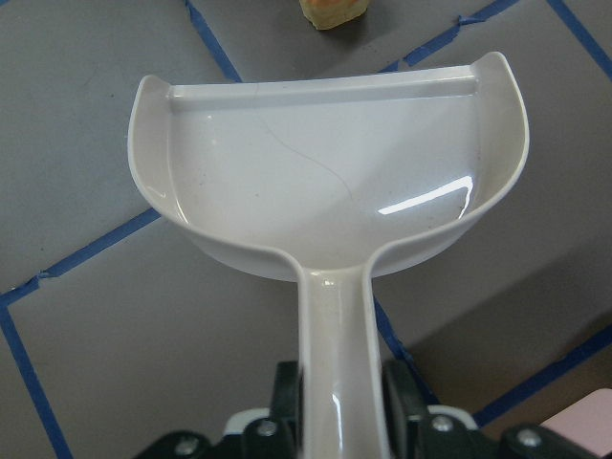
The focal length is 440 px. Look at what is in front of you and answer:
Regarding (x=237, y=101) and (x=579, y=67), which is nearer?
(x=237, y=101)

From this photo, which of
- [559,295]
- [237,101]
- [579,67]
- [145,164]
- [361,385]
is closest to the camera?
[361,385]

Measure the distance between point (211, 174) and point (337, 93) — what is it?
0.076 metres

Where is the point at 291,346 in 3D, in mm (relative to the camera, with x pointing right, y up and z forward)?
(-12, -80, 306)

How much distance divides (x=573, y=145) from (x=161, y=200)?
27.8cm

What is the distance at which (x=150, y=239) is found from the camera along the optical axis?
328 millimetres

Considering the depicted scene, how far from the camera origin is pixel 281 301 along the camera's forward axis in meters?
0.312

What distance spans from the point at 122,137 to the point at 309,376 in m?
0.276

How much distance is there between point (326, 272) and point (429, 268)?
0.161m

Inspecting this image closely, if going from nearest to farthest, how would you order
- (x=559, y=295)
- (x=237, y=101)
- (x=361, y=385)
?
(x=361, y=385), (x=237, y=101), (x=559, y=295)

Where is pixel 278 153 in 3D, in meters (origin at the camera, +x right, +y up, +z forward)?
(-0.015, 0.039, 0.228)

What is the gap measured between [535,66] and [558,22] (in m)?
0.040

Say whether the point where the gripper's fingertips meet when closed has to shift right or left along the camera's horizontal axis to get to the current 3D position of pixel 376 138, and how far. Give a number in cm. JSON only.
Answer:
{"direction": "right", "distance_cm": 2.3}

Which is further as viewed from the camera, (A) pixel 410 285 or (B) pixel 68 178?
(B) pixel 68 178

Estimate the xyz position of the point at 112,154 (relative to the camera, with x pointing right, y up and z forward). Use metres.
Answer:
(-0.151, 0.058, 0.343)

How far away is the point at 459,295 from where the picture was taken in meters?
0.301

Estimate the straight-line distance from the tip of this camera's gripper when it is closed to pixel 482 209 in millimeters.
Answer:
86

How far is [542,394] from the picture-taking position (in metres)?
0.286

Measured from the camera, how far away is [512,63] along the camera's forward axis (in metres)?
0.325

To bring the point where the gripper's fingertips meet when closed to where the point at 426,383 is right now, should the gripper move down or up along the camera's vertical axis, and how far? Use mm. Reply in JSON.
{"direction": "down", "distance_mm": 44}

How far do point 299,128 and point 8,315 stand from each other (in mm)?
267

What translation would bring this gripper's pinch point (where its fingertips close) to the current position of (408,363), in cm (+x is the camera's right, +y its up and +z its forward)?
(5.5, -3.2, 13.7)

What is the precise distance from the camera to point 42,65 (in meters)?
0.363

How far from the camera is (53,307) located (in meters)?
0.327

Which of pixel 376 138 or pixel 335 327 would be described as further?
pixel 376 138

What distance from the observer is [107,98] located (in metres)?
0.352

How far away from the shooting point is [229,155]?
229 millimetres
